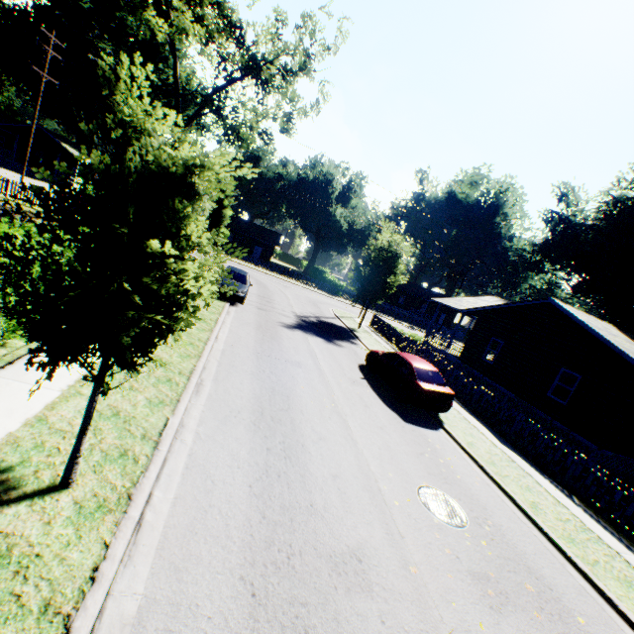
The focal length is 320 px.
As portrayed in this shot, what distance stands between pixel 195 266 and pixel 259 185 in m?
74.1

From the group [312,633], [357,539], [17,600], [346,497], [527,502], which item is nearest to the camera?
[17,600]

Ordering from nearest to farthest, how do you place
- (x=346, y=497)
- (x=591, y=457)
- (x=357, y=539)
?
(x=357, y=539)
(x=346, y=497)
(x=591, y=457)

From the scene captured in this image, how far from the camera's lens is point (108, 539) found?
3748 mm

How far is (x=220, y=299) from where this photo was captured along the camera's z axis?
1709 centimetres

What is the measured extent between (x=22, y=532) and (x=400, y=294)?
202 ft

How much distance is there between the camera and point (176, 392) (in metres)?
7.17

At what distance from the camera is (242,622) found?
11.7ft

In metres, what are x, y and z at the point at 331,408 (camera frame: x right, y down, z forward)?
(0.44, 2.80, 9.70)

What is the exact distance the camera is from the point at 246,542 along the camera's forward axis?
450 centimetres

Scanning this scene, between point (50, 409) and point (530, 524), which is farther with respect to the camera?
point (530, 524)

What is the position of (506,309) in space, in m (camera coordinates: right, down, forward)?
(12.19, -0.48, 20.38)

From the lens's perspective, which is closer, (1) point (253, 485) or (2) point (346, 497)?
(1) point (253, 485)

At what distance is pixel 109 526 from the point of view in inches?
153

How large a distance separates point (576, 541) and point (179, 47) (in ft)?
226

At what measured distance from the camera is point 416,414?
12.1m

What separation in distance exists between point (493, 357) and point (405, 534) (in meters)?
27.9

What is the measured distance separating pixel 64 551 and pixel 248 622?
2.17 metres

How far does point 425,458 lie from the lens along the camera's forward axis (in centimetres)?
897

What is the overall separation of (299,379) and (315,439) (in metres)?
3.35

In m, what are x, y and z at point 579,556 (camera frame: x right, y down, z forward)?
(5.85, 5.34, 7.08)

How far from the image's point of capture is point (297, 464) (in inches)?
259

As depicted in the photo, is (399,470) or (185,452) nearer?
(185,452)
